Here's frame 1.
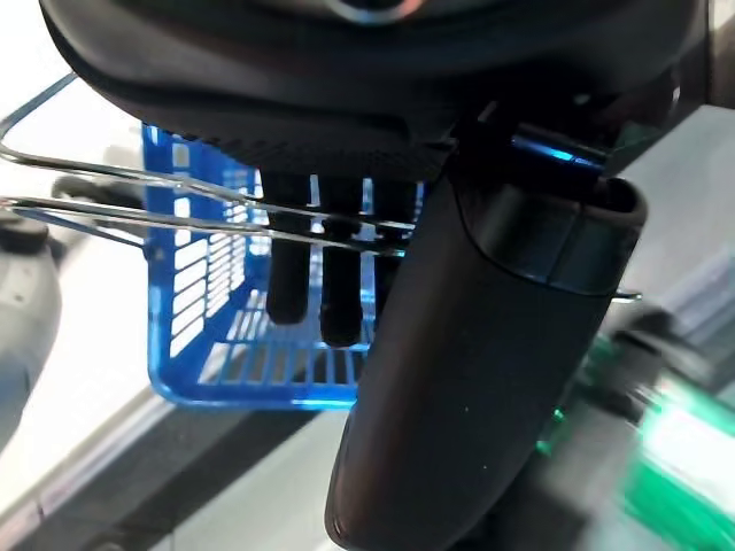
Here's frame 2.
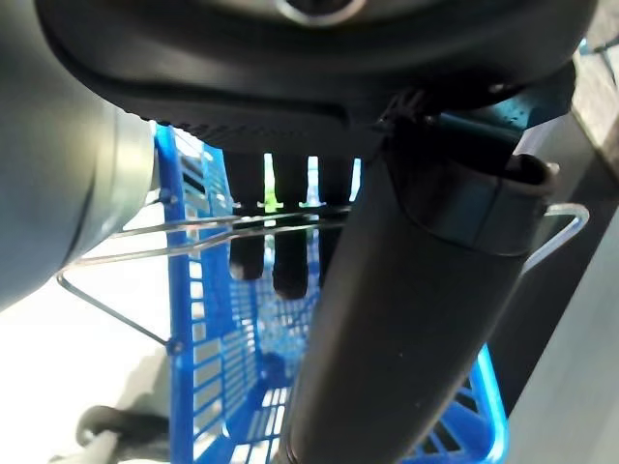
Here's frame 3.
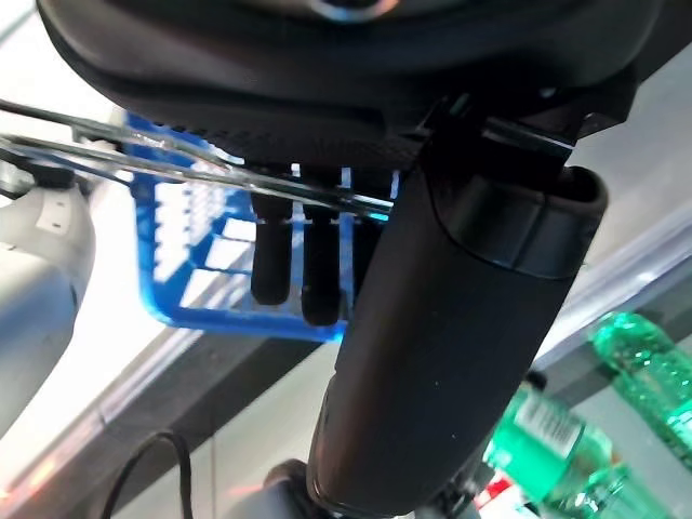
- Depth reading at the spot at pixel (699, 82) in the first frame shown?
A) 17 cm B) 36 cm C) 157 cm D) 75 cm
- D) 75 cm
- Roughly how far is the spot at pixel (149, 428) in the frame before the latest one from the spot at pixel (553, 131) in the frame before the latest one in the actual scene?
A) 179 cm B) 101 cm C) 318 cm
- B) 101 cm
